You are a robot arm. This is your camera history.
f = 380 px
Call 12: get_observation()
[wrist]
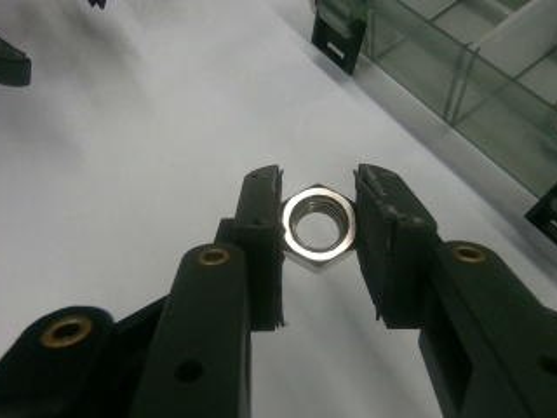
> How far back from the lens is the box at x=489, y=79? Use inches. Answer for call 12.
4.5
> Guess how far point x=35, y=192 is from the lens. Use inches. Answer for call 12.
7.4
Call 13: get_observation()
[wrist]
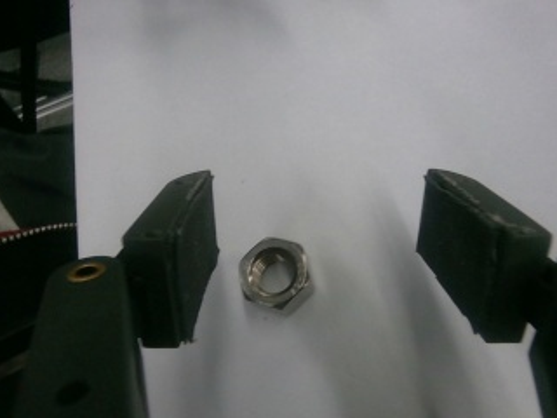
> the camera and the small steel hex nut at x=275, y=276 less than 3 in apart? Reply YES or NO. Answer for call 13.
NO
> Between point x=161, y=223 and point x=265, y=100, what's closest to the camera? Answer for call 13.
point x=161, y=223
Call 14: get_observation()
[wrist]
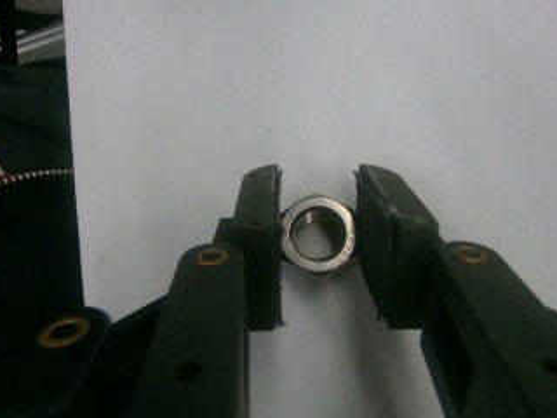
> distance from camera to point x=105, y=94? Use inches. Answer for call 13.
7.2
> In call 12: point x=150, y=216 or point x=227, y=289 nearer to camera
point x=227, y=289
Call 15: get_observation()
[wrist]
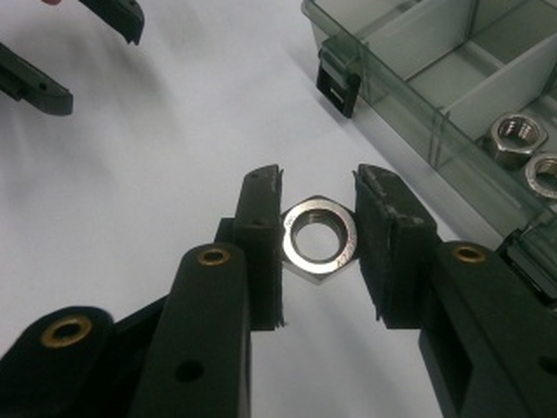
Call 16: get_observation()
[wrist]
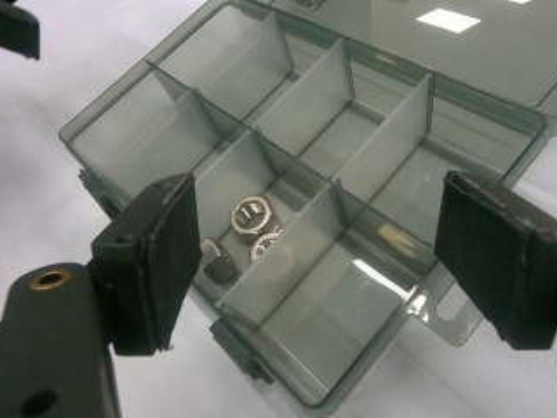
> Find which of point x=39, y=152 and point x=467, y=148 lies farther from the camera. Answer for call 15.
point x=39, y=152
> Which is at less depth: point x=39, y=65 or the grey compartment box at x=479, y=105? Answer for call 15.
grey compartment box at x=479, y=105
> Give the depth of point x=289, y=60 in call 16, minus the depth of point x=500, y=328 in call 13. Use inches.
6.3
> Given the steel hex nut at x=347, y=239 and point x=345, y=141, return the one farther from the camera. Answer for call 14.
point x=345, y=141
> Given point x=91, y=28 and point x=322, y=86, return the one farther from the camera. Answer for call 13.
point x=91, y=28
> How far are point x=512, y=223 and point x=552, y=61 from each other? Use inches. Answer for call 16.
6.8
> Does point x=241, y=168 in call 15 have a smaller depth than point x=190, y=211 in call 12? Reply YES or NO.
NO
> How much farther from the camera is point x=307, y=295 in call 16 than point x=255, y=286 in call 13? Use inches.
2.2
